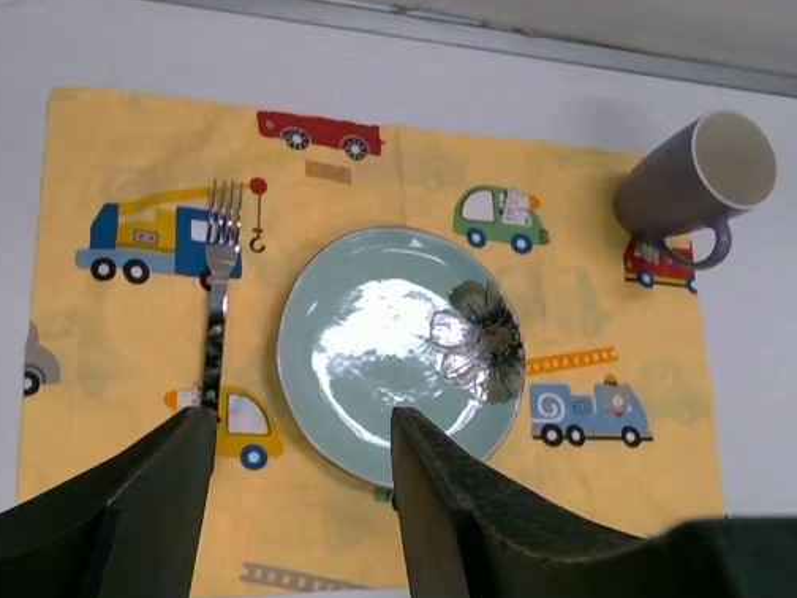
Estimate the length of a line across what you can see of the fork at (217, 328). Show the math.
Actual span ~ 17.2 cm
Opposite edges: (213, 410), (226, 183)
Apparent span = sqrt((226 - 213)**2 + (410 - 183)**2) = 227 px
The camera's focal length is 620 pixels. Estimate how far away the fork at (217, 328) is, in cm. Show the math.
Depth = focal length * actual span / apparent span = 620 * 17.2 / 227 = 47.0 cm
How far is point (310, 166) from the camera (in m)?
0.49
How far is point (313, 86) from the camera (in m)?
0.51
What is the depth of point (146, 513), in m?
0.10
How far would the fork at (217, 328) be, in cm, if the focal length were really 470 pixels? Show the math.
Depth = focal length * actual span / apparent span = 470 * 17.2 / 227 = 35.6 cm
